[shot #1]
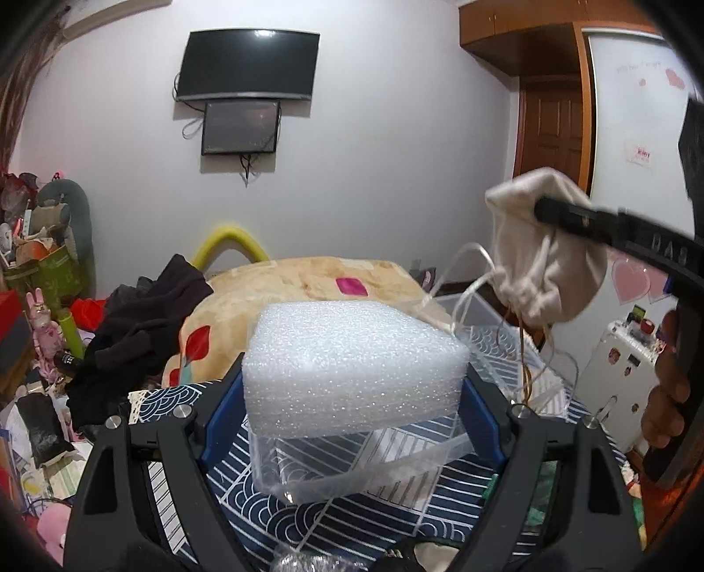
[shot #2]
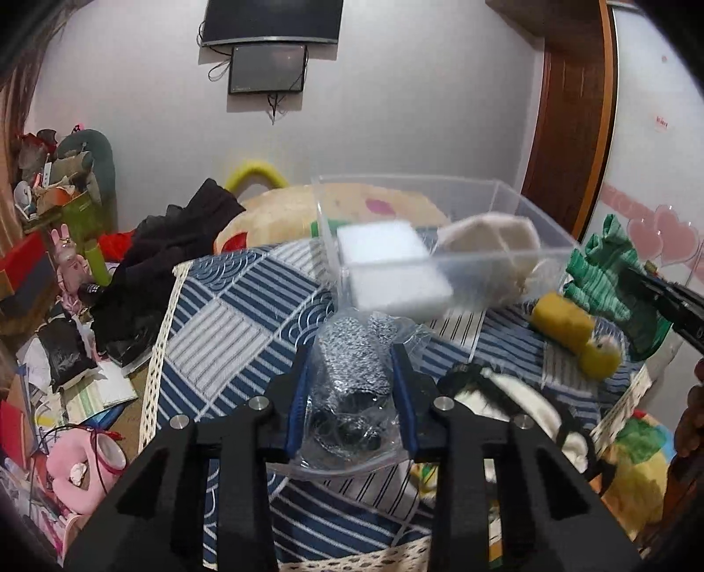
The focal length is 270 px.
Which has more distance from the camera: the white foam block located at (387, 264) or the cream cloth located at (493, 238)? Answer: cream cloth
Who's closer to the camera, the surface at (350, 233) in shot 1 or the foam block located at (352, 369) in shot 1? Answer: foam block located at (352, 369) in shot 1
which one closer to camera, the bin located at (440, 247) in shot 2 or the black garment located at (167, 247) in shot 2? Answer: bin
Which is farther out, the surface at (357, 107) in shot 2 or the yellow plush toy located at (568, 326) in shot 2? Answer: surface at (357, 107) in shot 2
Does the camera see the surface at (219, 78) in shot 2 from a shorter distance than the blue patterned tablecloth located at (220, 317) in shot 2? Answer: No
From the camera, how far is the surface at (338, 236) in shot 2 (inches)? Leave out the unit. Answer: 10.5
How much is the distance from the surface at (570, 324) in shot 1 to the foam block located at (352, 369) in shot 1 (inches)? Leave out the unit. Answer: 56.8
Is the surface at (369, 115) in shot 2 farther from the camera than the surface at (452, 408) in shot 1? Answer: Yes
